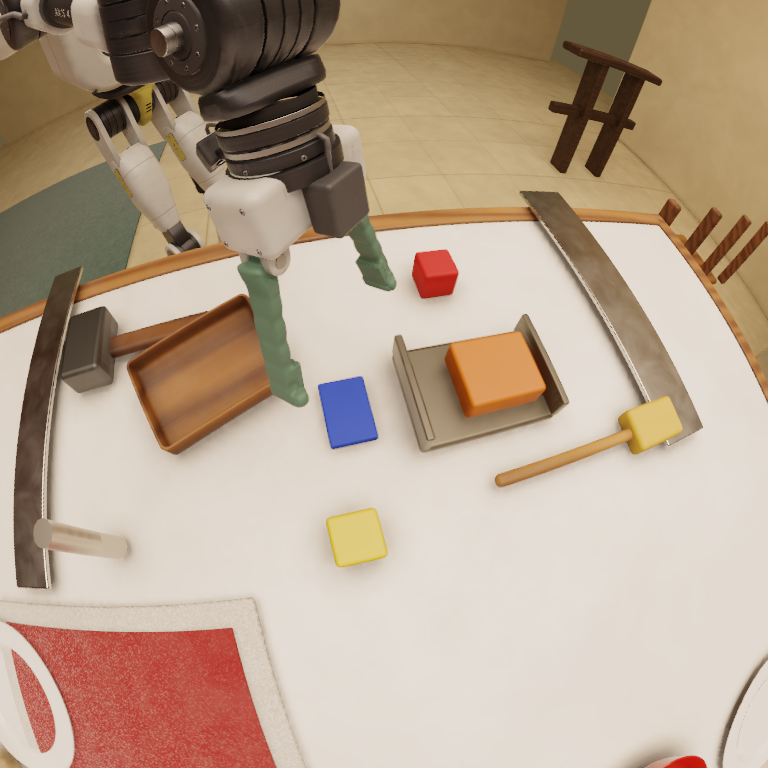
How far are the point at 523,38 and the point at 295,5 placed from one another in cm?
646.4

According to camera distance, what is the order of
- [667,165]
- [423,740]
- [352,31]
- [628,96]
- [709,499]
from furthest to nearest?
[352,31]
[667,165]
[628,96]
[709,499]
[423,740]

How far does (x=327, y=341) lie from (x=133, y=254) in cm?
178.6

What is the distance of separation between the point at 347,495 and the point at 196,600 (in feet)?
0.688

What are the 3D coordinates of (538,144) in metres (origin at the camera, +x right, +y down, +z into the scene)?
(1.192, -1.848, 2.350)

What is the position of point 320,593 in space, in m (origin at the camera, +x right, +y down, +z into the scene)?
(-0.065, 0.216, 0.346)

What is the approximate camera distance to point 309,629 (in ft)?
1.074

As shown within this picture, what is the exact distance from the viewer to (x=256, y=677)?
11.42 inches

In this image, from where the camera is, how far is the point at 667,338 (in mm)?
530

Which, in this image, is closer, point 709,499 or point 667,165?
point 709,499

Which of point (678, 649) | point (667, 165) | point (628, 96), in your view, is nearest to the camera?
point (678, 649)

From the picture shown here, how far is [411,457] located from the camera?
419 millimetres

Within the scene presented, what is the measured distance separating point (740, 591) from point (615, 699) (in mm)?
281

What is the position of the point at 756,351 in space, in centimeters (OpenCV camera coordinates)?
(243.9, -21.3, 161.8)

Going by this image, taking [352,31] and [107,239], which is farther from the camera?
[352,31]

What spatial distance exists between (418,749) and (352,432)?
37.2 centimetres

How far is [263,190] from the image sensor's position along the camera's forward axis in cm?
16.4

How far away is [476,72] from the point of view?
10.389ft

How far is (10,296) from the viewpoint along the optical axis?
1.455 meters

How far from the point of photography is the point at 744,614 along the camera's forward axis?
316mm

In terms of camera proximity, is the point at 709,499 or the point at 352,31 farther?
the point at 352,31

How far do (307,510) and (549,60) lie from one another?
692.9 centimetres

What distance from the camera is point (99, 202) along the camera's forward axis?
1816mm
